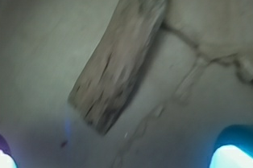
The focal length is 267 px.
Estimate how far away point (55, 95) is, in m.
0.122
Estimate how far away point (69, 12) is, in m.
0.128
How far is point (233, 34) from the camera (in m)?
0.125
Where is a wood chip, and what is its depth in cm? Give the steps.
Pixel: (120, 56)
Endpoints: (100, 41), (143, 63)
Apparent size = √((143 - 100)² + (63 - 41)²) = 48 px
Physical size ≈ 2.0 cm
Depth = focal length × physical size / apparent size = 267 × 2.0 / 48 = 11.1 cm
